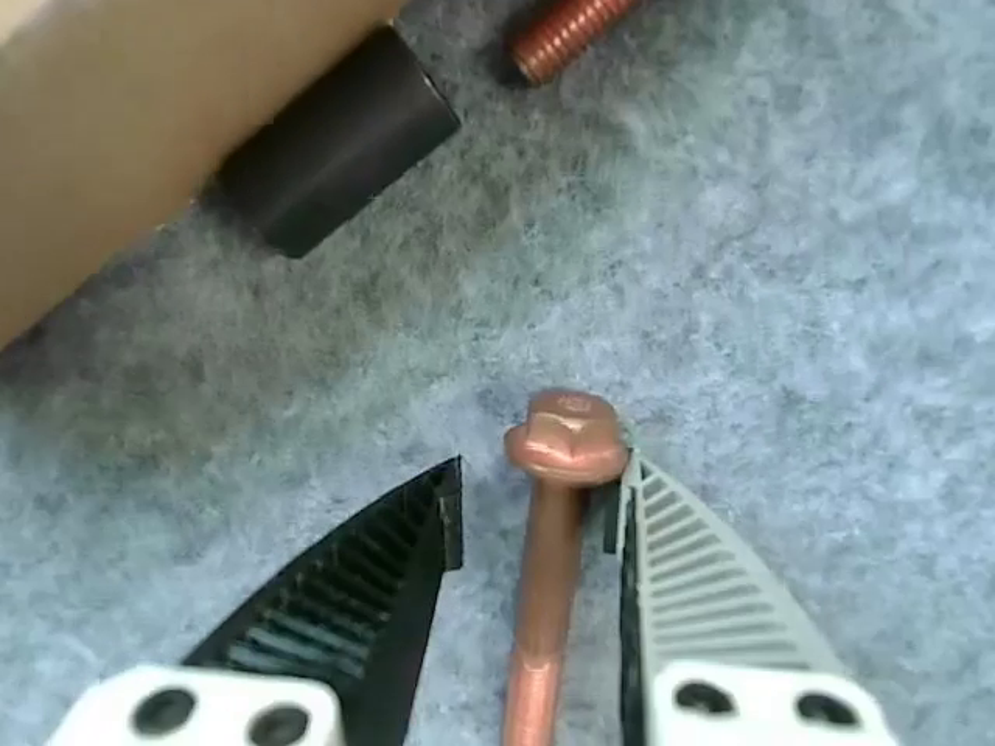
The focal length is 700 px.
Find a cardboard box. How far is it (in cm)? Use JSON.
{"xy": [139, 109], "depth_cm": 7.8}
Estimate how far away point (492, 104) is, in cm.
11.2
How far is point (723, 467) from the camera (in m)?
0.123
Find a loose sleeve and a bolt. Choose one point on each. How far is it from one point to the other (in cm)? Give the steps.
Loose sleeve: pixel (333, 142), depth ≈ 10.0 cm
Bolt: pixel (548, 606), depth ≈ 12.4 cm
Offset in the image plane ≈ 8.1 cm
Depth offset = 12.4 - 10.0 = 2.4 cm
Total distance = √(offset in the image plane² + depth offset²) = √(8.1² + 2.4²) = 8.4 cm
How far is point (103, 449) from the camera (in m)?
0.129
